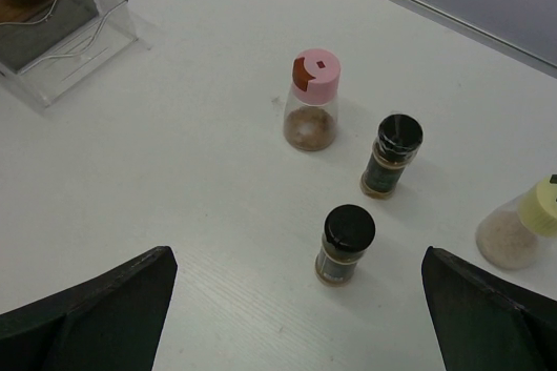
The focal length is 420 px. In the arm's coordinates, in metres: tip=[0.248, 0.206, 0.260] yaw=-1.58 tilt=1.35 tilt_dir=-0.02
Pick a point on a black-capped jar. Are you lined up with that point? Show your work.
Black-capped jar: pixel (349, 229)
Going straight down, the gripper lands at: (286, 353)
Offset right in the picture ≈ 0.046 m
Offset up in the picture ≈ 0.079 m
Picture right, in the arm's axes = (cos(yaw), sin(yaw)) = (cos(-1.58), sin(-1.58)) = (-0.009, -1.000)
Picture up, in the arm's axes = (-sin(yaw), cos(yaw)) = (1.000, -0.009)
Move = offset right × picture right + offset up × picture up = 0.046 × (-0.009, -1.000) + 0.079 × (1.000, -0.009) = (0.079, -0.047) m
Target = tip + move = (0.248, 0.206) + (0.079, -0.047) = (0.327, 0.159) m
Length of the move = √(0.079² + (-0.047)²) = 0.092 m
Lined up (within 0.02 m)? 0.092 ≥ 0.02, so no
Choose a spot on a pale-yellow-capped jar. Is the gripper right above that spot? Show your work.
Pale-yellow-capped jar: pixel (513, 235)
Going straight down, the gripper lands at: (286, 353)
Offset right in the picture ≈ 0.210 m
Offset up in the picture ≈ 0.099 m
Picture right, in the arm's axes = (cos(yaw), sin(yaw)) = (cos(-1.58), sin(-1.58)) = (-0.009, -1.000)
Picture up, in the arm's axes = (-sin(yaw), cos(yaw)) = (1.000, -0.009)
Move = offset right × picture right + offset up × picture up = 0.210 × (-0.009, -1.000) + 0.099 × (1.000, -0.009) = (0.097, -0.211) m
Target = tip + move = (0.248, 0.206) + (0.097, -0.211) = (0.345, -0.005) m
Length of the move = √(0.097² + (-0.211)²) = 0.232 m
Lined up (within 0.02 m)? 0.232 ≥ 0.02, so no
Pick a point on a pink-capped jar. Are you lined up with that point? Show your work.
Pink-capped jar: pixel (310, 120)
Going straight down, the gripper lands at: (286, 353)
Offset right in the picture ≈ 0.021 m
Offset up in the picture ≈ 0.227 m
Picture right, in the arm's axes = (cos(yaw), sin(yaw)) = (cos(-1.58), sin(-1.58)) = (-0.009, -1.000)
Picture up, in the arm's axes = (-sin(yaw), cos(yaw)) = (1.000, -0.009)
Move = offset right × picture right + offset up × picture up = 0.021 × (-0.009, -1.000) + 0.227 × (1.000, -0.009) = (0.227, -0.023) m
Target = tip + move = (0.248, 0.206) + (0.227, -0.023) = (0.475, 0.183) m
Length of the move = √(0.227² + (-0.023)²) = 0.228 m
Lined up (within 0.02 m)? 0.228 ≥ 0.02, so no
